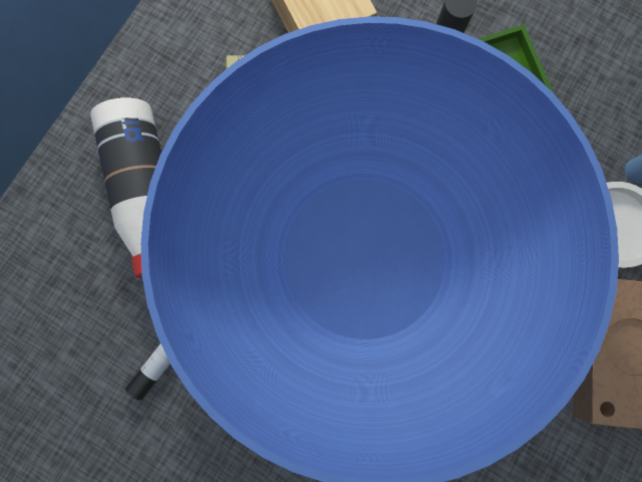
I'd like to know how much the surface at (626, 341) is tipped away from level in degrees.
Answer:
0 deg
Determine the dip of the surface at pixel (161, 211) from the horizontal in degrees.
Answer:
86 deg
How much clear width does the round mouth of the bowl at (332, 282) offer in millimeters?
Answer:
251 mm
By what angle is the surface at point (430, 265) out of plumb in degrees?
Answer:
90 deg
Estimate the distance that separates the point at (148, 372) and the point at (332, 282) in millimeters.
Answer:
143 mm
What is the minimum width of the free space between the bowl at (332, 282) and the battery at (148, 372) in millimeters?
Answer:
43 mm
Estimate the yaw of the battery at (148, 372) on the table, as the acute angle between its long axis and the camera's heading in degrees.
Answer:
37 deg
